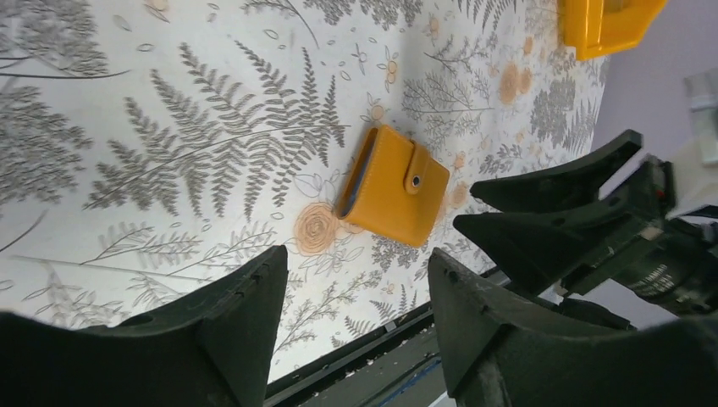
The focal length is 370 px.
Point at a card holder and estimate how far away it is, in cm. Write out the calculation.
Position in the image: (392, 195)
Opposite edges: (377, 233), (415, 143)
Size in pixels = √((415 − 377)² + (233 − 143)²) = 98 px
True size ≈ 7.9 cm
Depth = focal length × true size / size in pixels = 370 × 7.9 / 98 = 29.8 cm
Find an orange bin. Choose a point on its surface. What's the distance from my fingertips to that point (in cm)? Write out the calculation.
Where the fingertips would meet: pixel (355, 253), depth ≈ 14.9 cm
Orange bin: pixel (606, 25), depth ≈ 47.6 cm
Ahead = object depth − fingertip depth = 47.6 − 14.9 = 32.7 cm
Right of the fingertips ≈ 32.7 cm
Down from the fingertips ≈ -25.9 cm
Total distance = √(ahead² + right² + down²) = √(32.7² + 32.7² + (-25.9)²) = 53.0 cm
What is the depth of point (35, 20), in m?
0.140
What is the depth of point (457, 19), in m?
0.317
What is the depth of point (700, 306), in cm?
22.0
